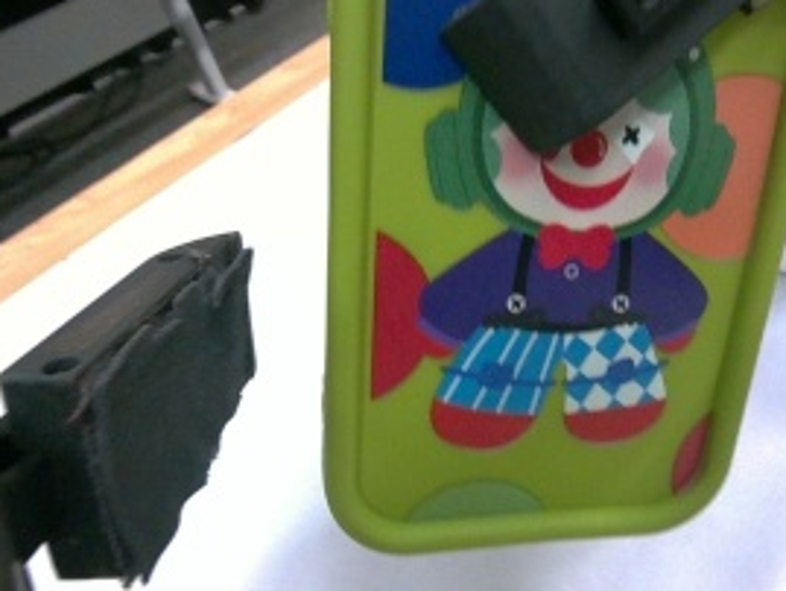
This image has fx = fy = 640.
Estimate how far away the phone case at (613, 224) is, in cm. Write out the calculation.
Actual size ≈ 6.8 cm
Edges: (331, 221), (783, 227)
Size in pixels = √((783 − 331)² + (227 − 221)²) = 452 px
Distance from the camera = focal length × actual size ÷ size in pixels = 640 × 6.8 ÷ 452 = 9.6 cm
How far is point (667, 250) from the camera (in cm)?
9.7
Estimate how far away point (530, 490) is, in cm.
10.6
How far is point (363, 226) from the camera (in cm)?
8.6
